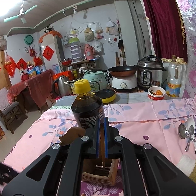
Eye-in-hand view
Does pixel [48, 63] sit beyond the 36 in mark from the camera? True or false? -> True.
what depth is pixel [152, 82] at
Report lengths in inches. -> About 25.2 in.
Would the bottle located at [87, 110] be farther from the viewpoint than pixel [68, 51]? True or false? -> False.
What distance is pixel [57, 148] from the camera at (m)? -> About 0.065 m.
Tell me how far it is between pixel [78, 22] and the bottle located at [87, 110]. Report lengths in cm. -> About 261.1 cm.
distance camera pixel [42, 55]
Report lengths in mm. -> About 2297 mm.
